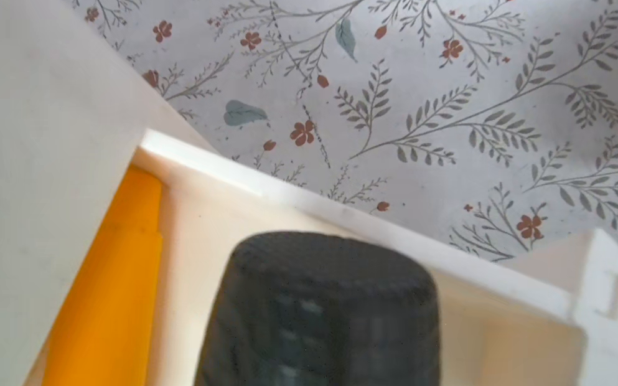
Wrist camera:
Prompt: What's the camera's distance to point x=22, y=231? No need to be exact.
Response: It's about 0.09 m away.

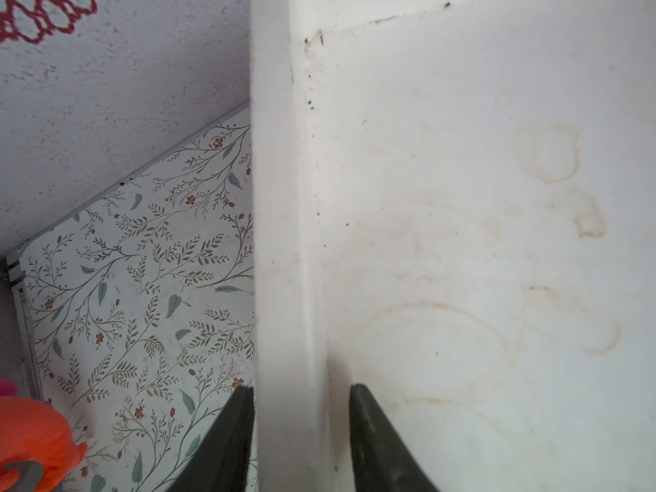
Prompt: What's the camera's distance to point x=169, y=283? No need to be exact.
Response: It's about 0.38 m away.

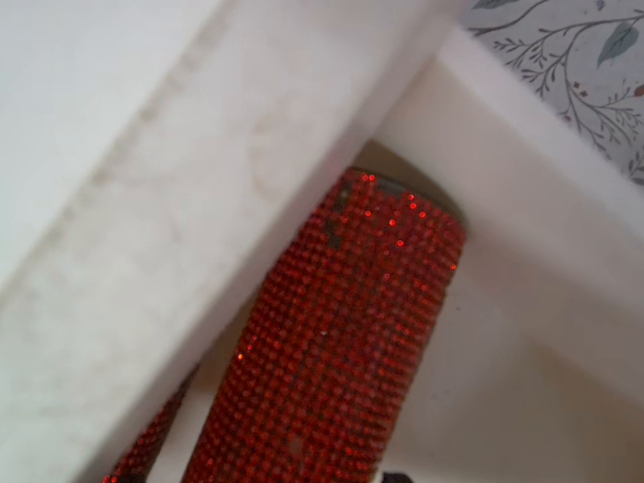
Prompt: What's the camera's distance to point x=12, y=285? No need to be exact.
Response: It's about 0.04 m away.

